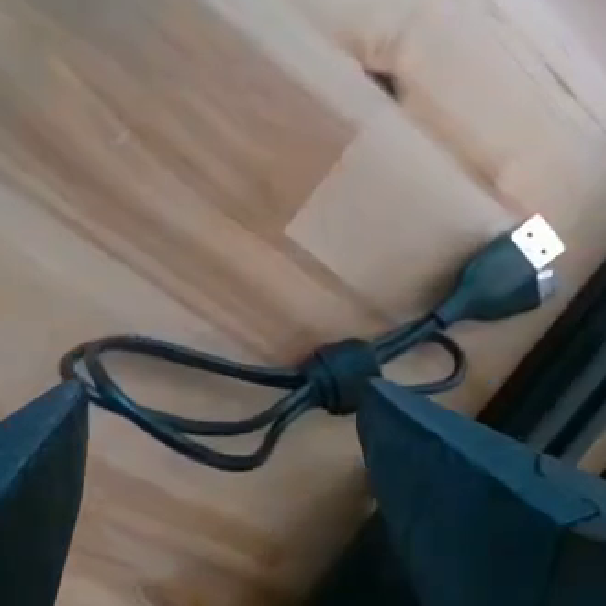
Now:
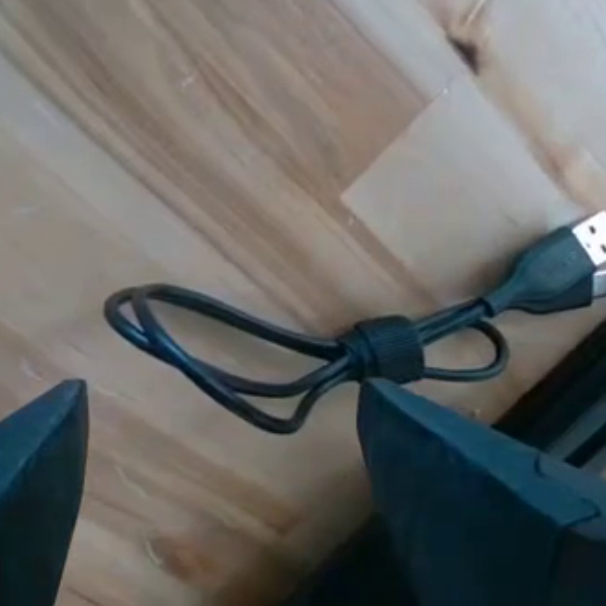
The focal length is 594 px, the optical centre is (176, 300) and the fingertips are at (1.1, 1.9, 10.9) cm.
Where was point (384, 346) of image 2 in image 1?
[343, 369]
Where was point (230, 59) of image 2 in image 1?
[159, 112]
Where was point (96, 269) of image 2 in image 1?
[54, 326]
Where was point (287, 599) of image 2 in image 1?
out of view
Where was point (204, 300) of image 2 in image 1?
[161, 346]
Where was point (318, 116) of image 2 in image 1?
[251, 157]
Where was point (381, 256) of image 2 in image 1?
[330, 282]
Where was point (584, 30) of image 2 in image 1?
[495, 53]
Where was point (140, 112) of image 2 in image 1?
[80, 173]
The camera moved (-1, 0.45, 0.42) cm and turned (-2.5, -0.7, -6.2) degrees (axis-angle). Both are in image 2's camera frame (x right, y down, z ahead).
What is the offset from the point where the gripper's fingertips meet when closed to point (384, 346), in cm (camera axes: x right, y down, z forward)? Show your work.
Match in image 1: (343, 369)
Lens distortion: small
Without the rotation = (343, 369) rotated by (2.5, 0.7, 6.2) degrees = (343, 361)
Disparity in x = 343 - 384 = -41 px
Pixels from centre = 343 - 176 = 167 px
Depth = (focal length * move right - pixels from centre * move ahead) / disparity = (594 * (-1) - 167 * 0.42) / (-41) = (-594 - 70.14) / (-41) = -664.14 / (-41) = 16.2 cm
Right of the camera = (x - centre x) * depth / focal length = (384 - 176) * 16.2 / 594 = 5.7 cm
Down from the camera = (y - centre y) * depth / focal length = (346 - 300) * 16.2 / 594 = 1.3 cm
Offset = (right, down, depth) - fingertips = (5.7, 1.3, 16.2) - (1.1, 1.9, 10.9) = (4.6, -0.6, 5.3) cm
Between the fingers? no
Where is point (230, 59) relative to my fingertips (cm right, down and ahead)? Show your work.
Match in image 1: (159, 112)
Lens distortion: small
Without the rotation = (159, 112) rotated by (2.5, 0.7, 6.2) degrees = (188, 83)
Disparity in x = 188 - 230 = -42 px
Pixels from centre = 188 - 176 = 12 px
Depth = (focal length * move right - pixels from centre * move ahead) / disparity = (594 * (-1) - 12 * 0.42) / (-42) = (-594 - 5.04) / (-42) = -599.04 / (-42) = 14.3 cm
Right of the camera = (x - centre x) * depth / focal length = (230 - 176) * 14.3 / 594 = 1.3 cm
Down from the camera = (y - centre y) * depth / focal length = (59 - 300) * 14.3 / 594 = -5.8 cm
Offset = (right, down, depth) - fingertips = (1.3, -5.8, 14.3) - (1.1, 1.9, 10.9) = (0.2, -7.7, 3.4) cm
Between the fingers? no
